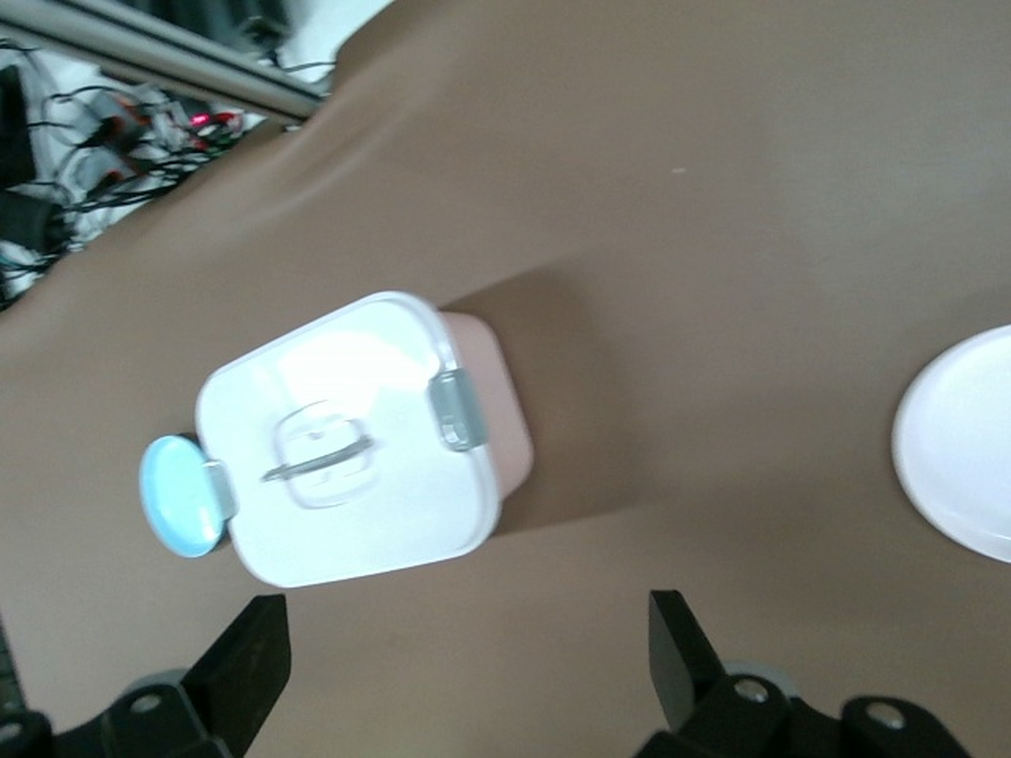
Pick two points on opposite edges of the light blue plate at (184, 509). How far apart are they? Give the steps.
Real span ~ 18.0 cm
Edge pixels: (159, 438), (200, 554)
Span in pixels = sqrt((200 - 159)**2 + (554 - 438)**2) = 123 px
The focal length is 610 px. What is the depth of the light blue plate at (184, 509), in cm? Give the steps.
Depth = focal length * real span / span in pixels = 610 * 18.0 / 123 = 89.3 cm
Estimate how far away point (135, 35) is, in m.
0.500
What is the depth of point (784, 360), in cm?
52.4
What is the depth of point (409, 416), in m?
0.521
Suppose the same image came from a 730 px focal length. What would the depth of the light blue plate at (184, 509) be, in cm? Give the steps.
Depth = focal length * real span / span in pixels = 730 * 18.0 / 123 = 106.8 cm
